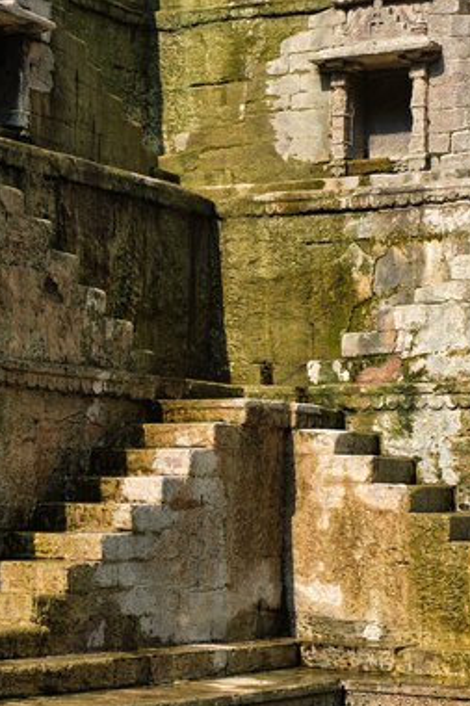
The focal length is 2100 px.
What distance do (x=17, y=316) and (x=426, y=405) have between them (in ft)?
10.9

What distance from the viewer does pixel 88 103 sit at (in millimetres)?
16409

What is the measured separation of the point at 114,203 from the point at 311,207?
165cm

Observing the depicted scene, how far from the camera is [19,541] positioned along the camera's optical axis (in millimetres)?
12981

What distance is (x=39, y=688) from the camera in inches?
448

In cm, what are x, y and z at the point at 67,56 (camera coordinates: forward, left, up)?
(1637, 131, 231)

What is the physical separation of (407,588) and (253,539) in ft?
3.56

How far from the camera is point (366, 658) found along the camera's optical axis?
13.9 metres

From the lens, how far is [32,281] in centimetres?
1329

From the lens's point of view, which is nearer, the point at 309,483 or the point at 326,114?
the point at 309,483

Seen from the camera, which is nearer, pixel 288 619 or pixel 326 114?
pixel 288 619

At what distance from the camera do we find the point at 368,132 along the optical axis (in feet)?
57.9

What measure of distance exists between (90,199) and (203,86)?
11.6ft

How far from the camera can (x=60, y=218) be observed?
14680 millimetres

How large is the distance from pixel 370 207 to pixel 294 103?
2.14 m

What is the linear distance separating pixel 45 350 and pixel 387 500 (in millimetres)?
2501

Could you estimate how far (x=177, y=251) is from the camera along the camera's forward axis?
52.7 ft

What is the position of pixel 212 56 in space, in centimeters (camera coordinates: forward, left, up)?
(1825, 19, 258)

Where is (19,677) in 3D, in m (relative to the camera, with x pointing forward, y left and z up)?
(11.26, 1.15, -1.73)

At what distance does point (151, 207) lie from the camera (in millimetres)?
15782
